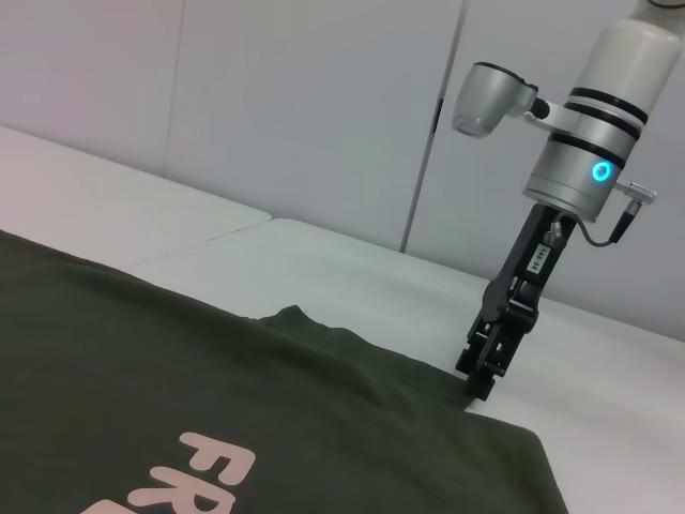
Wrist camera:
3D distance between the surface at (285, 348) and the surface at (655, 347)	43.9 centimeters.
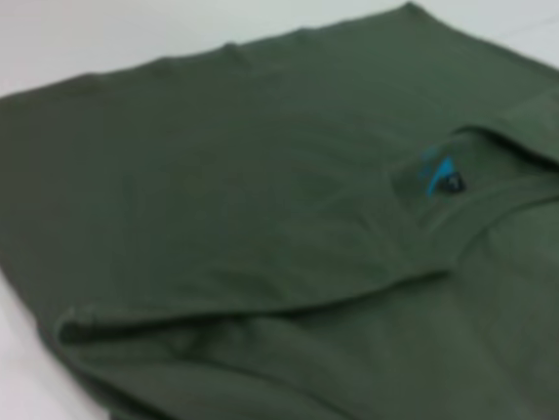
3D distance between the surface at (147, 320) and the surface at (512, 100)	38.1 centimeters.
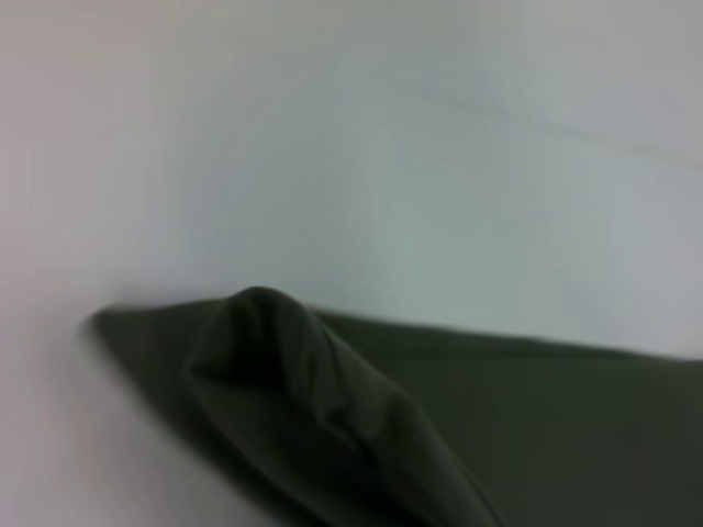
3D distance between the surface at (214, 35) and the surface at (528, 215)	23.5 centimeters.
